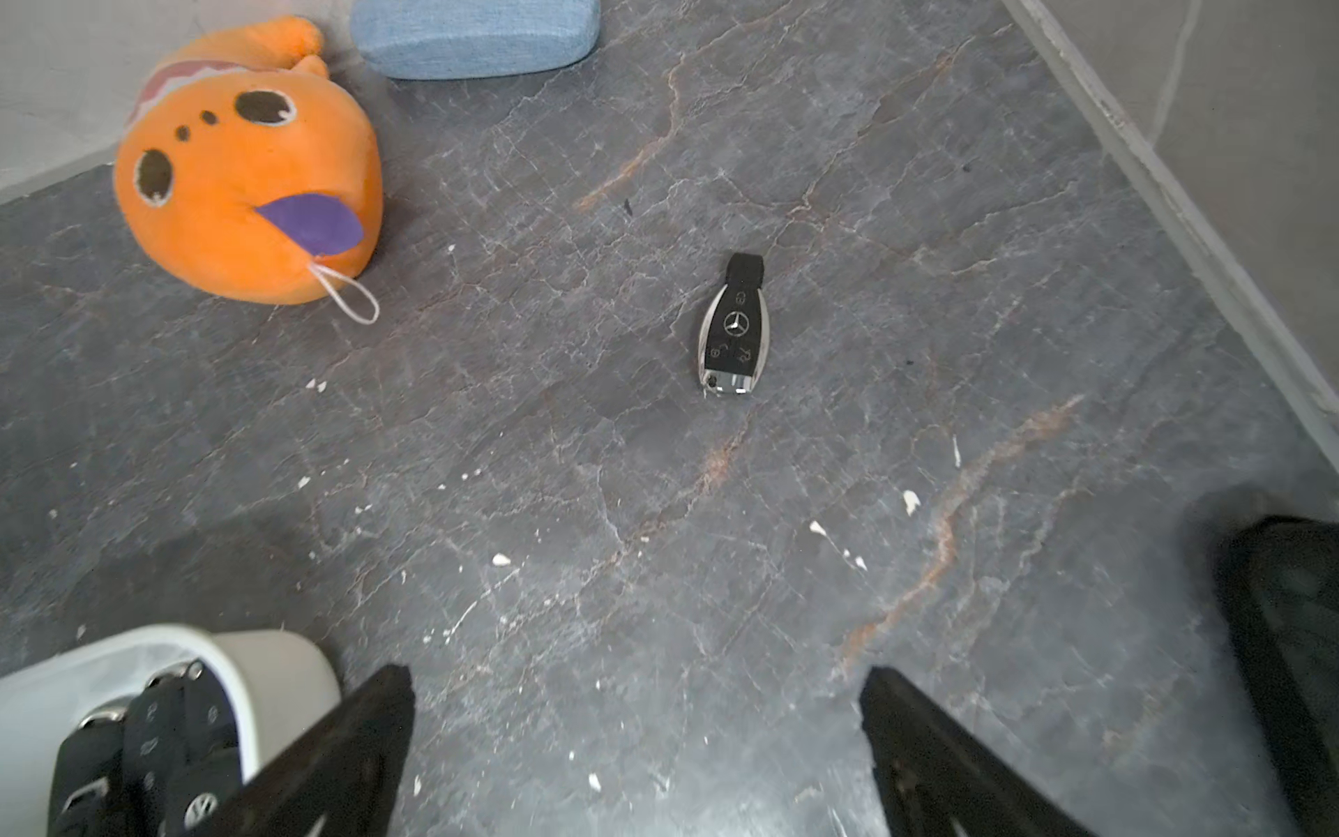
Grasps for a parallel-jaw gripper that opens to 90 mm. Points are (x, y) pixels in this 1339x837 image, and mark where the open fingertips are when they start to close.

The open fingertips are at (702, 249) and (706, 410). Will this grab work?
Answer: No

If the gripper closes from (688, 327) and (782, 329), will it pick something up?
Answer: Yes

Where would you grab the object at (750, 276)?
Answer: [[685, 321], [787, 335]]

